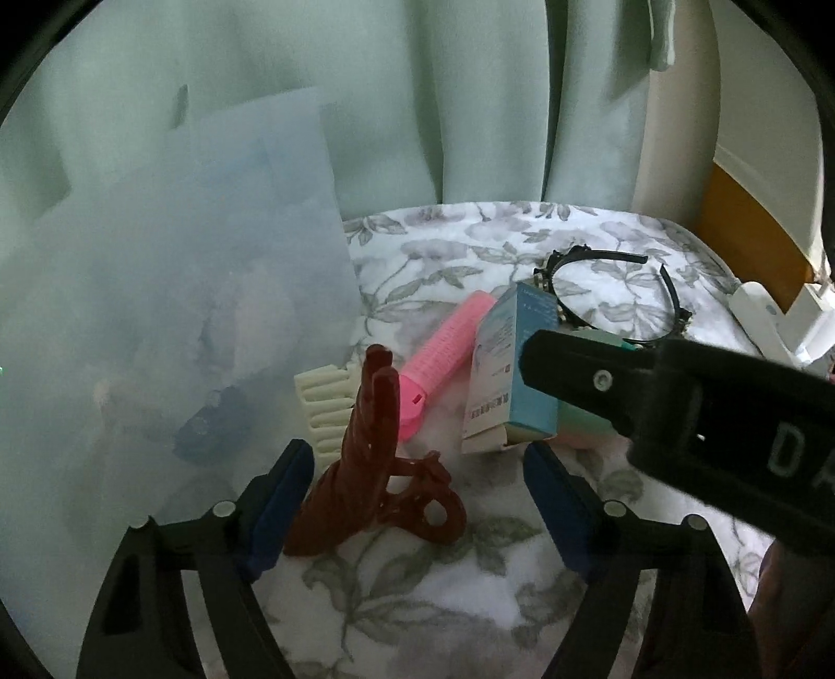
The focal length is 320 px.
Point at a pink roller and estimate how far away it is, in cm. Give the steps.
Position in the image: (444, 355)
Opposite edges: (419, 349), (453, 374)
Size in the image = √((453 - 419)² + (374 - 349)²) = 42 px
Real size ≈ 2.4 cm
Distance from the camera = focal length × real size / size in the image = 320 × 2.4 / 42 = 18.3 cm
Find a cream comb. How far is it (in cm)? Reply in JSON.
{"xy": [324, 402], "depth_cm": 14.6}
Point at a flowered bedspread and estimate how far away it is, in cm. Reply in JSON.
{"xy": [428, 601], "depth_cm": 11.3}
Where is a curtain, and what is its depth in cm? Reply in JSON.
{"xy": [366, 94], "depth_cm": 23.0}
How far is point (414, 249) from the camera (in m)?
0.292
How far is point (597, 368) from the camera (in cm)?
6.7
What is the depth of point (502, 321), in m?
0.148
